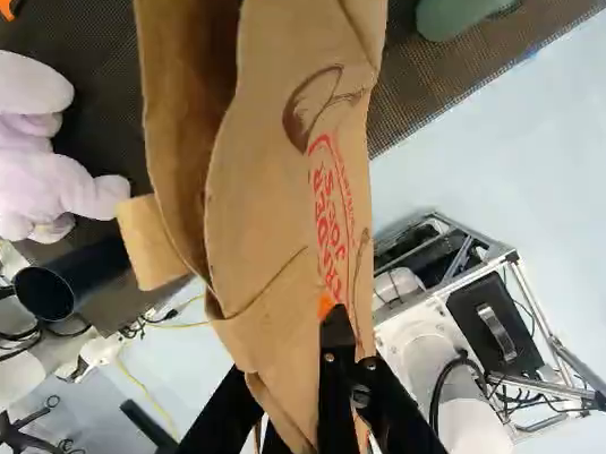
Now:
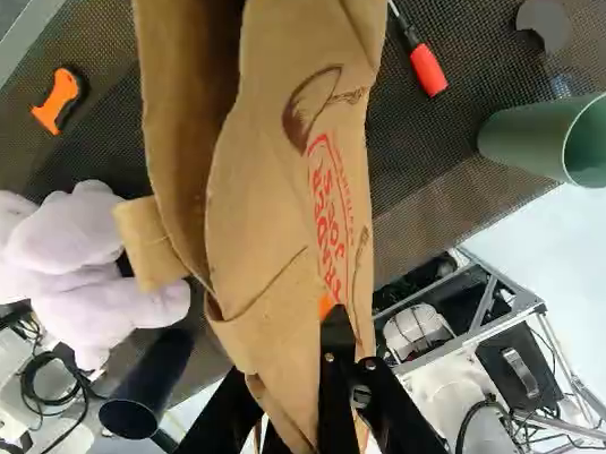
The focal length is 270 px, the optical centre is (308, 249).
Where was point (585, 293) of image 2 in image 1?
[579, 279]
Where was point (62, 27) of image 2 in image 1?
out of view
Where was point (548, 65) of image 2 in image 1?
out of view
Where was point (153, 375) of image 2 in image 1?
[76, 262]
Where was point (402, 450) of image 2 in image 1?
on the gripper
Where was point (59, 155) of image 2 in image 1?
[16, 42]
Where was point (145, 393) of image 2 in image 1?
[61, 271]
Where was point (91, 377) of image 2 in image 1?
hidden
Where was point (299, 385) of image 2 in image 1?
on the gripper
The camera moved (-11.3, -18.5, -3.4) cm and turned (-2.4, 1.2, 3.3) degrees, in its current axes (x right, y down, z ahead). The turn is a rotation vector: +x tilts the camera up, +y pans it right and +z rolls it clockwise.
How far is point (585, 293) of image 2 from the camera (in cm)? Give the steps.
Same point in image 1: (579, 279)
Lens distortion: too large to triangulate
Depth by eye: about 119.7 cm
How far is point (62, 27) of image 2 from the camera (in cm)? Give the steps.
Same point in image 1: out of view, so can't triangulate
Depth by eye: about 37.1 cm
